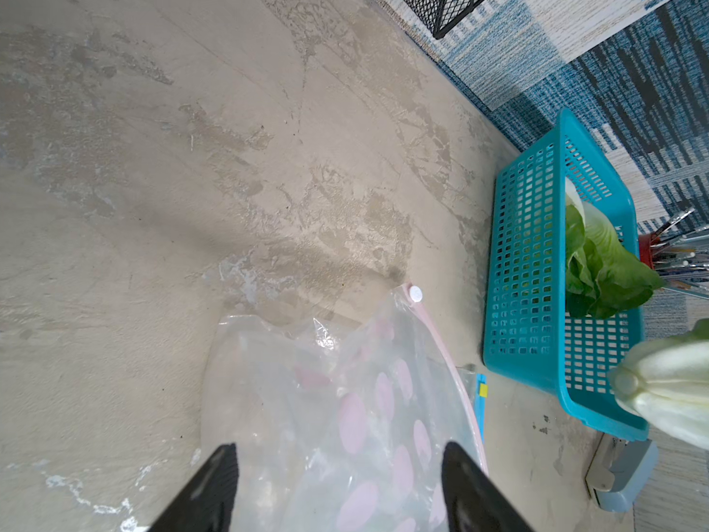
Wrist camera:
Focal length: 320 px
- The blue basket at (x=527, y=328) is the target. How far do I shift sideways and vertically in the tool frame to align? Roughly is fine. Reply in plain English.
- The sideways and vertical offset from the gripper's axis to the blue basket at (x=527, y=328) is 21 centimeters right and 13 centimeters down.
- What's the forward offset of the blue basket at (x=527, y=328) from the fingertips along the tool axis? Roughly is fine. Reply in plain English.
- Depth-wise, along the approach, the blue basket lies in front of the fingers by 23 centimeters.
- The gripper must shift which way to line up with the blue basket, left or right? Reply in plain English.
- For alignment with the blue basket, the direction of travel is right.
